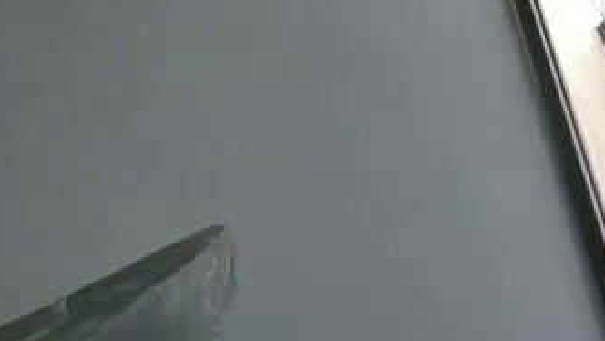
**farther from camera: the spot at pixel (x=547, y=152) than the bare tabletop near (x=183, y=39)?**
yes

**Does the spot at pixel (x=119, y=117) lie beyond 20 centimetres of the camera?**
yes

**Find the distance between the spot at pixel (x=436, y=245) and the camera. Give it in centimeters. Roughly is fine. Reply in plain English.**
About 43 centimetres.

